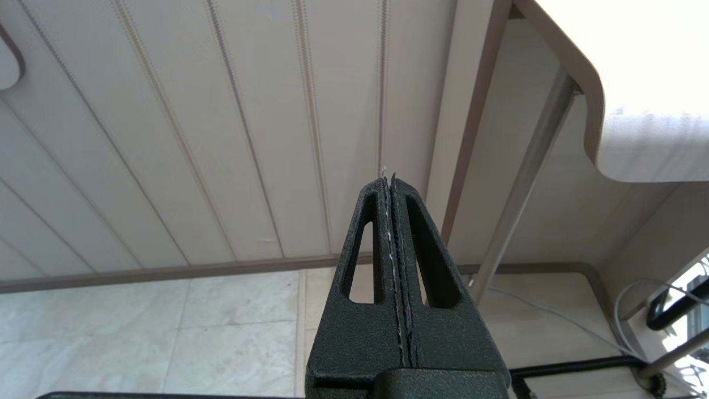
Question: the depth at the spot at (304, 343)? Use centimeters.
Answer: 88.7cm.

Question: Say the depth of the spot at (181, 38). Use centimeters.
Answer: 57.4cm.

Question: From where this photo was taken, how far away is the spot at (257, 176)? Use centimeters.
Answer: 80.4cm.

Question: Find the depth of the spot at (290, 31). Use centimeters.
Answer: 56.8cm.

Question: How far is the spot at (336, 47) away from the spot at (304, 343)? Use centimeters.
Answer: 67.3cm.

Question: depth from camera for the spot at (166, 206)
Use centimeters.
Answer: 87.5cm.

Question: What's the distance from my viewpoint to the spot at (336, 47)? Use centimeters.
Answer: 58.7cm.

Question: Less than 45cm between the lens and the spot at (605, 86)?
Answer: Yes.

